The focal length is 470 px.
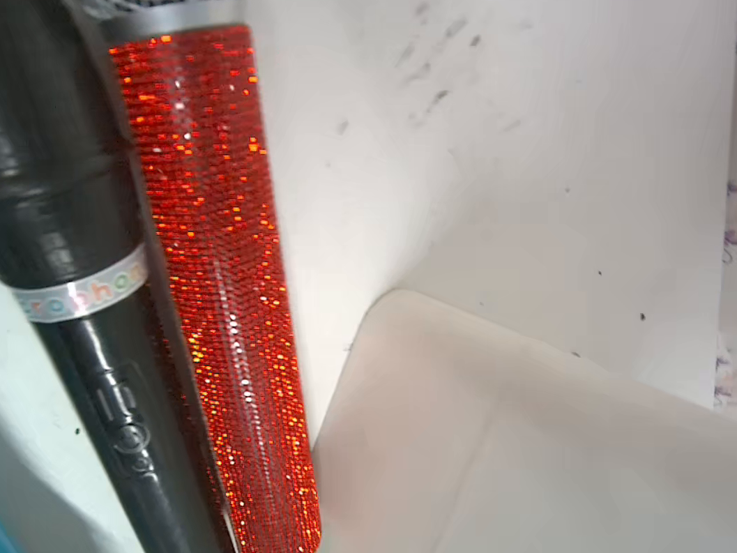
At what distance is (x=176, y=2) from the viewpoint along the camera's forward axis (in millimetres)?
106

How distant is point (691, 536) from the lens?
0.126m

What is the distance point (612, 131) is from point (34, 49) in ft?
1.016

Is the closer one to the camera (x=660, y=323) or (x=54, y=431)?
(x=54, y=431)

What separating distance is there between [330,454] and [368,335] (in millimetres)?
55

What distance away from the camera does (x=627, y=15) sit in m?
0.296

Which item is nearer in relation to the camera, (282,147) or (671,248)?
(282,147)

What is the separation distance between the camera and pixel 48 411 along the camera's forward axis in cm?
14.2

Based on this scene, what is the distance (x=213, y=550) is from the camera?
16.1 cm

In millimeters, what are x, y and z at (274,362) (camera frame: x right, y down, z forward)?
(-33, 27, 154)

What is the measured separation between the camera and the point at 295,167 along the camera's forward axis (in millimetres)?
183

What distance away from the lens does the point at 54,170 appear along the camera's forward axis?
0.316ft

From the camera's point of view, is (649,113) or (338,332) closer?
(338,332)

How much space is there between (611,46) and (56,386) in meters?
0.317

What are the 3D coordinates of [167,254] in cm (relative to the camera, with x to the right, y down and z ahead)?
(-6.0, -0.6, 13.2)

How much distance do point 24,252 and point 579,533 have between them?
0.534 ft

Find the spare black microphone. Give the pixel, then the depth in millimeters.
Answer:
(63, 238), 101 millimeters

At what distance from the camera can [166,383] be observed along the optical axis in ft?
0.443
